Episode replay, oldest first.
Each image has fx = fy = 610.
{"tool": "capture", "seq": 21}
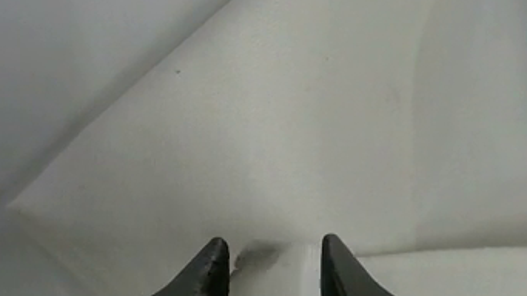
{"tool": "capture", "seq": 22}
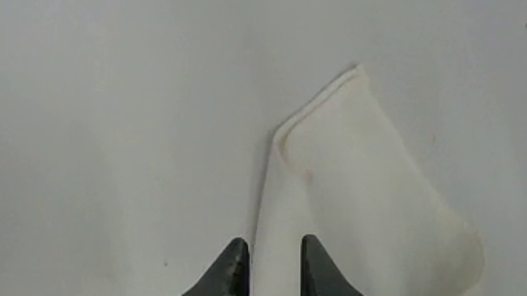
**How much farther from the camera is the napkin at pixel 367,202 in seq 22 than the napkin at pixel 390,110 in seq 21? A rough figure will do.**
230 mm

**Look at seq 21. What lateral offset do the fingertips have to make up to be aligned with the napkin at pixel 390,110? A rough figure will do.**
51 mm to the right

